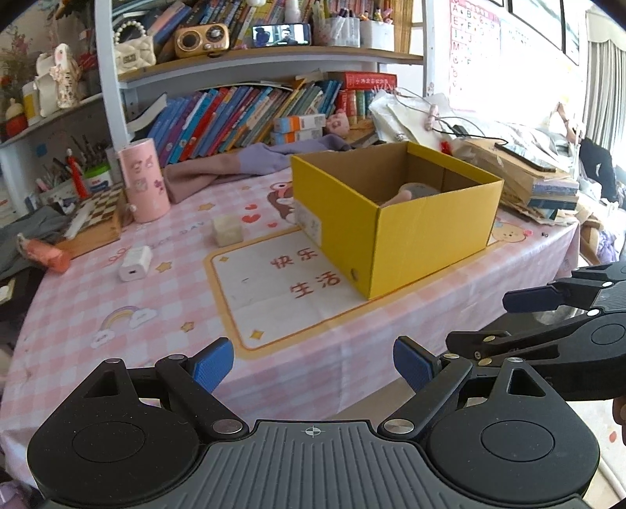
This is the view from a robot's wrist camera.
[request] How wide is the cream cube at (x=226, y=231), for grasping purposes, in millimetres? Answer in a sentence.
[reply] The physical width of the cream cube at (x=226, y=231) comes out to 45 millimetres.
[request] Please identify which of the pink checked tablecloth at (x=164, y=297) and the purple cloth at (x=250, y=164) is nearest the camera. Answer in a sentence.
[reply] Looking at the pink checked tablecloth at (x=164, y=297) and the purple cloth at (x=250, y=164), the camera sits closer to the pink checked tablecloth.
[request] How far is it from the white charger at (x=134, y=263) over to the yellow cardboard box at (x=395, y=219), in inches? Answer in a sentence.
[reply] A straight line from the white charger at (x=134, y=263) to the yellow cardboard box at (x=395, y=219) would be 13.5 inches long.
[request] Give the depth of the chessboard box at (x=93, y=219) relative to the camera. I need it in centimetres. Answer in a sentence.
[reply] The chessboard box at (x=93, y=219) appears at a camera distance of 45.0 centimetres.
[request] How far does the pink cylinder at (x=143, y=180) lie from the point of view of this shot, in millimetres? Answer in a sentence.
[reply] In camera coordinates, the pink cylinder at (x=143, y=180) has a depth of 465 millimetres.
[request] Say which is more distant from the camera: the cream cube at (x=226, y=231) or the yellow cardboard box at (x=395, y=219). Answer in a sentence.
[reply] Comparing the cream cube at (x=226, y=231) with the yellow cardboard box at (x=395, y=219), the object at greater depth is the cream cube.
